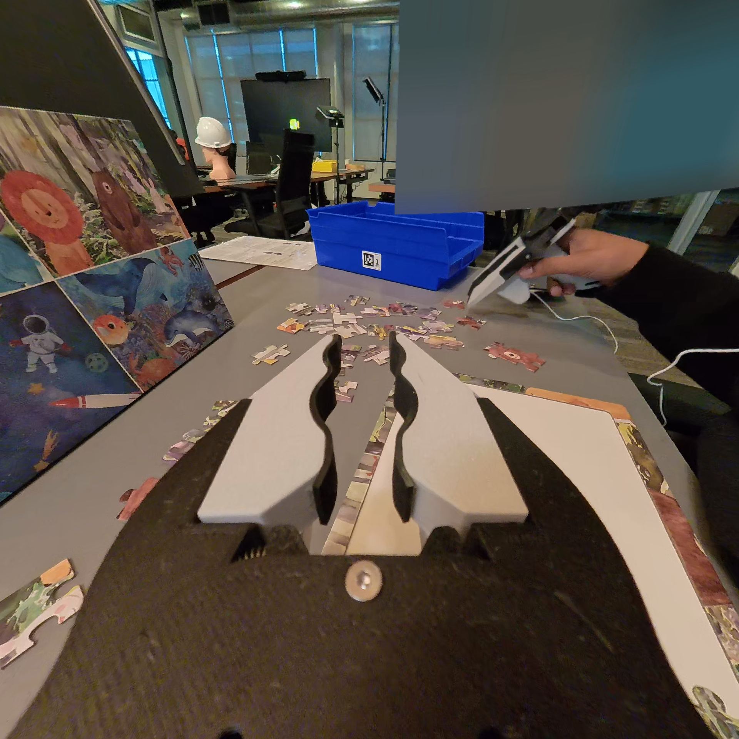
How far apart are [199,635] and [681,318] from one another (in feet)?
1.562

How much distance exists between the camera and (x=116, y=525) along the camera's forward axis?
0.620ft

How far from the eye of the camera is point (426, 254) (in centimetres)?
50.2

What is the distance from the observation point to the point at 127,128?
296 millimetres

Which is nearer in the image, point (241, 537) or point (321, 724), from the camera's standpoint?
point (321, 724)

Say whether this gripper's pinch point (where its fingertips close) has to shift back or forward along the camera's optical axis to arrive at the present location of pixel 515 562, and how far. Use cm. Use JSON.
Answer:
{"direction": "back", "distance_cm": 9.6}

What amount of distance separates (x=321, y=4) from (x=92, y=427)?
274.10 inches

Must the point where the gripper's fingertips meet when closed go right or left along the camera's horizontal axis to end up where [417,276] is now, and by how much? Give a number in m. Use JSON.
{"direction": "right", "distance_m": 0.083}

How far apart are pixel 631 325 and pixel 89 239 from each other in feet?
8.483

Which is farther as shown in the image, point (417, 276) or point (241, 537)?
point (417, 276)

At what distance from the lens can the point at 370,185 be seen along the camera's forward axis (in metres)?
1.693

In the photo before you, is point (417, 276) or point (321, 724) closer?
point (321, 724)

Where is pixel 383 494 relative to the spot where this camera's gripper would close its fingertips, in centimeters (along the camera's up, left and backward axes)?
(-10.0, -0.9, -5.9)

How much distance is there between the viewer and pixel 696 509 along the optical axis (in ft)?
0.683

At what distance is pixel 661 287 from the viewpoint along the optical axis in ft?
1.145

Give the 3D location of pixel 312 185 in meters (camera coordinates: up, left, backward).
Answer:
(2.298, 0.713, -3.869)

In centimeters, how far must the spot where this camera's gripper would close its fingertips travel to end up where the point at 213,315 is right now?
29.6

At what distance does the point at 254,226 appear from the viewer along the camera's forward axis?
2.133 meters

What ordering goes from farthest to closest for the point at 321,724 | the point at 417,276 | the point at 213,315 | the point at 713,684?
the point at 417,276 → the point at 213,315 → the point at 713,684 → the point at 321,724

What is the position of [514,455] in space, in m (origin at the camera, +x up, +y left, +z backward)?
(-0.021, -0.036, -0.077)

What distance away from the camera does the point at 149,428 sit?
25.6 cm

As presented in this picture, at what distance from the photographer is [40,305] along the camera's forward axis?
0.737 feet

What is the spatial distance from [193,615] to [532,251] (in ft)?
1.404

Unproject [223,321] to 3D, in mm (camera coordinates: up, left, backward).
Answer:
(60, 183, -389)

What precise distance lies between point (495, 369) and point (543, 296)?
27.1cm

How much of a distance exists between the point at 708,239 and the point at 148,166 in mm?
5790

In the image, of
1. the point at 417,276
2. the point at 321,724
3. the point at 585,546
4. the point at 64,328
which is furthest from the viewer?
the point at 417,276
